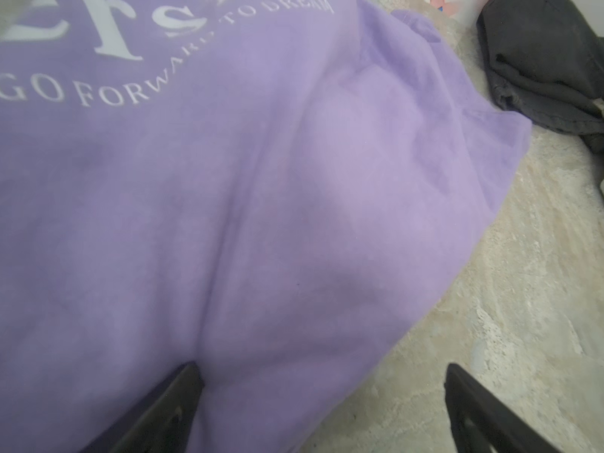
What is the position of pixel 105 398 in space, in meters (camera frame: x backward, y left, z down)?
(-0.081, 0.060, 0.049)

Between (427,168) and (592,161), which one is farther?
(592,161)

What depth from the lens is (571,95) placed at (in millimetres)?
259

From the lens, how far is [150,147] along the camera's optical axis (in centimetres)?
9.7

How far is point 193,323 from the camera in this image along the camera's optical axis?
0.093 metres

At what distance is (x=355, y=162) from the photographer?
11.5 cm

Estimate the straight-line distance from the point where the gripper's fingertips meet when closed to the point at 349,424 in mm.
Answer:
42

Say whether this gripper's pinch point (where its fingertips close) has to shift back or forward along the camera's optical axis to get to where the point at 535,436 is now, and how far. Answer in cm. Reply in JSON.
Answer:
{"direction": "back", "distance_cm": 3.6}

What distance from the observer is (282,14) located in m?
0.120

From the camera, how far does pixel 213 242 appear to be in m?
0.097

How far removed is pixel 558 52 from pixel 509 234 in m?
0.211

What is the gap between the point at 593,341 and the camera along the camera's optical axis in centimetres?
16.5

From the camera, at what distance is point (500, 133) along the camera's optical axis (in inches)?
7.68

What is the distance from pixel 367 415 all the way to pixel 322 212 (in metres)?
0.093

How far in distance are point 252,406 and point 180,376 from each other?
0.028 meters

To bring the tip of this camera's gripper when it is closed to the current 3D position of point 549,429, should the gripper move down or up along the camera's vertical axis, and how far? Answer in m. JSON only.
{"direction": "down", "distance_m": 0.057}

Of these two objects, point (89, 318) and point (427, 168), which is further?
point (427, 168)

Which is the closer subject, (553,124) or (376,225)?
(376,225)

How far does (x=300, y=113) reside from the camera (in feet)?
0.359

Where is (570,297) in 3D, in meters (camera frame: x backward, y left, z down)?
(-0.176, -0.203, 0.050)

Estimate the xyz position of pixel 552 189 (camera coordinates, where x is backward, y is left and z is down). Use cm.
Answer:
(-21.9, -23.3, -3.2)

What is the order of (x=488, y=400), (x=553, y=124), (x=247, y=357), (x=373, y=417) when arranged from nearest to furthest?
1. (x=488, y=400)
2. (x=247, y=357)
3. (x=373, y=417)
4. (x=553, y=124)

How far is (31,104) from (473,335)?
0.221m

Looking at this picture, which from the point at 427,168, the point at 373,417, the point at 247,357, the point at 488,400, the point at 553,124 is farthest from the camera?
the point at 553,124

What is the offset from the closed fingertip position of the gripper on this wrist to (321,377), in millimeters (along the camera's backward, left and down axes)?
(-6, -2, 3)

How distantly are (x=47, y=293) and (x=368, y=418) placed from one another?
13.0cm
